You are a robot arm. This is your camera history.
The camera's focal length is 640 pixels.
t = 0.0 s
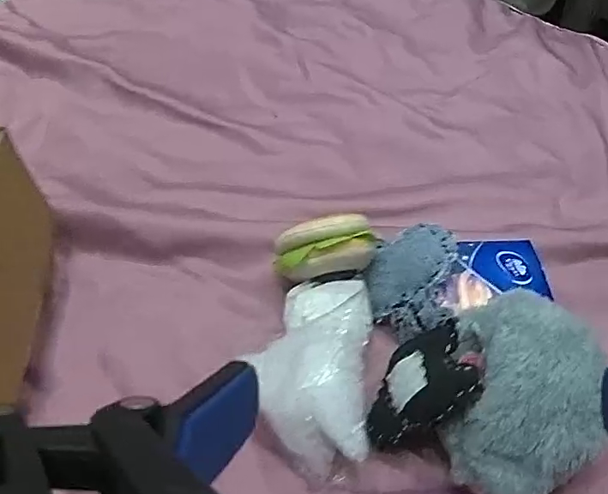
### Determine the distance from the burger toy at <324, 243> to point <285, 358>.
~0.060 metres.

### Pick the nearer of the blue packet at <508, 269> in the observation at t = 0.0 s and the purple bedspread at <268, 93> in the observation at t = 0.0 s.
The blue packet.

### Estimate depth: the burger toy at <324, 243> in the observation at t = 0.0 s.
~0.308 metres.

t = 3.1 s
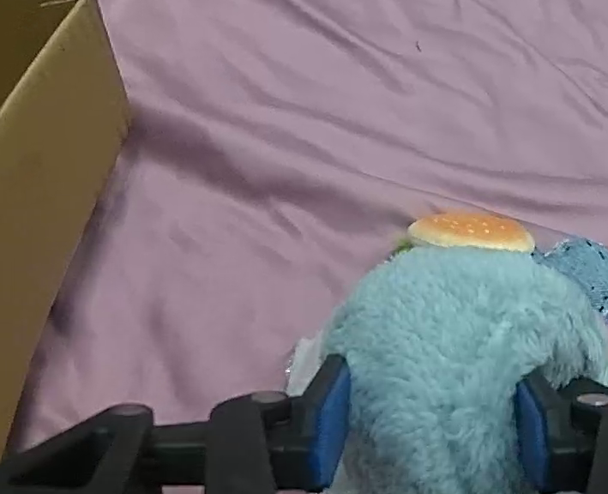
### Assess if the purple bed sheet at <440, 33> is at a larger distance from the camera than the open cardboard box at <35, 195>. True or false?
True.

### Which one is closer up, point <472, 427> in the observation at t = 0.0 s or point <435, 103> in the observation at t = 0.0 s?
Point <472, 427> in the observation at t = 0.0 s.

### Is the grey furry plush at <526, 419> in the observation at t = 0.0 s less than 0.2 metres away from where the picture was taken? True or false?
False.

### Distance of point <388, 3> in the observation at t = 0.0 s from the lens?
~0.554 metres.

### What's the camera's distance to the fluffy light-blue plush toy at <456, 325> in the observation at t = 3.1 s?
~0.139 metres.

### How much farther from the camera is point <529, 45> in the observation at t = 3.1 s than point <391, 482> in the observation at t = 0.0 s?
0.102 metres.

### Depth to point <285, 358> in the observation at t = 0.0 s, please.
~0.284 metres.

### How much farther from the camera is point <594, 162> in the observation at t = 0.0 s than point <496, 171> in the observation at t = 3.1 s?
0.101 metres.

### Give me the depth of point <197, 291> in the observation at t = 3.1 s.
~0.260 metres.

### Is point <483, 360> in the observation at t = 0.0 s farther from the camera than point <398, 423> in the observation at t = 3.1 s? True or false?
True.

